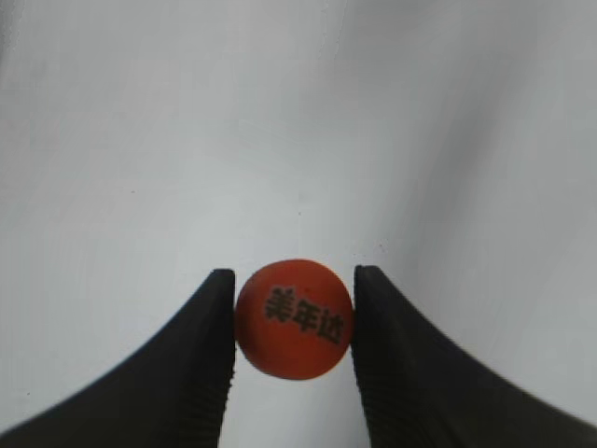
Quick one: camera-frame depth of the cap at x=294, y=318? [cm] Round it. 10 centimetres
